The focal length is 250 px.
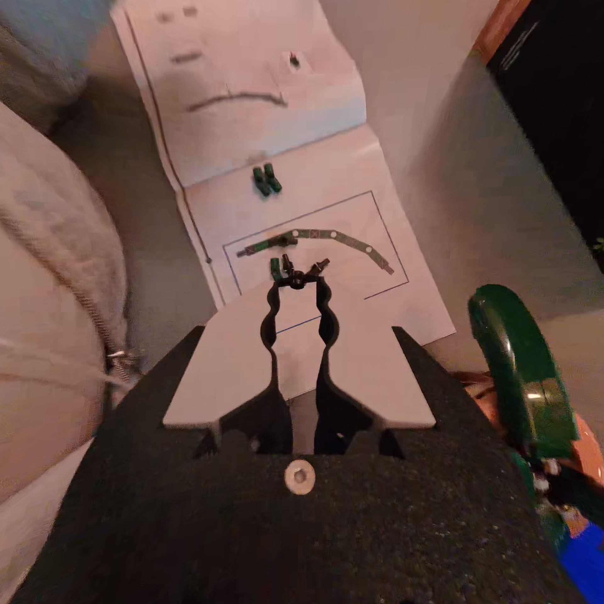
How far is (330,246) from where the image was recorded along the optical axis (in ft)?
0.698

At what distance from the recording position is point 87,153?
220 mm

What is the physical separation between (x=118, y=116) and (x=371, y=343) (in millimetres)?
291

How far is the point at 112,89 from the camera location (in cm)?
22.6

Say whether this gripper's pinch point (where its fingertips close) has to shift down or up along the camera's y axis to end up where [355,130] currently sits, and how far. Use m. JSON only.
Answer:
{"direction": "up", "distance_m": 0.140}

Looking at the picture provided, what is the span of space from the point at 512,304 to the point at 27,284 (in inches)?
9.32

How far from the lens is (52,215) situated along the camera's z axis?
0.128 metres

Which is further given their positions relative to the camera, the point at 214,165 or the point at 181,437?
the point at 214,165

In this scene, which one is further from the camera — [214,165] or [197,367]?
[214,165]

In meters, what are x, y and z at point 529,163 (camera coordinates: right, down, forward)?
(0.197, -0.120, 0.219)

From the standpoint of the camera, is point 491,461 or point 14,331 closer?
point 491,461

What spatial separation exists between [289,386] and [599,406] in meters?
0.247

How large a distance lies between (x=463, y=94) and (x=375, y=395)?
11.43 inches

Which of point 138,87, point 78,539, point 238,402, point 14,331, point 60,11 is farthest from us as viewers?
point 138,87

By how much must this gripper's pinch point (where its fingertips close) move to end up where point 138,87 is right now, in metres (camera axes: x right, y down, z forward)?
(-0.145, -0.181, 0.083)

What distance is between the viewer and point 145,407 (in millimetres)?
66

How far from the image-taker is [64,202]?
14.1 centimetres

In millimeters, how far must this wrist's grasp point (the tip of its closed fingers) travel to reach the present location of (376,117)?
185

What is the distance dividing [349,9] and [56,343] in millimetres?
349

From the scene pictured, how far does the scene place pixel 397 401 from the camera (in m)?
0.067

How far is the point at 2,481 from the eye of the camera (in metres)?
0.094

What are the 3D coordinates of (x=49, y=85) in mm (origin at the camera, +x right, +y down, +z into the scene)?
(-194, -167, 195)

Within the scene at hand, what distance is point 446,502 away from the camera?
0.046 meters

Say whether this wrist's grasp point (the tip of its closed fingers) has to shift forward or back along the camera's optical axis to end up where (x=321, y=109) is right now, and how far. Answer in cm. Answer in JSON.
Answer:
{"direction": "forward", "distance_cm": 7.8}

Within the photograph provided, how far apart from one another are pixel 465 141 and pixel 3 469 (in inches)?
13.72

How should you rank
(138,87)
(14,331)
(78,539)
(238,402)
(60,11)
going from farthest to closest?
(138,87)
(60,11)
(14,331)
(238,402)
(78,539)

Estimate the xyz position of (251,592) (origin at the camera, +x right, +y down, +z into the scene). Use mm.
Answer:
(-7, 42, 37)
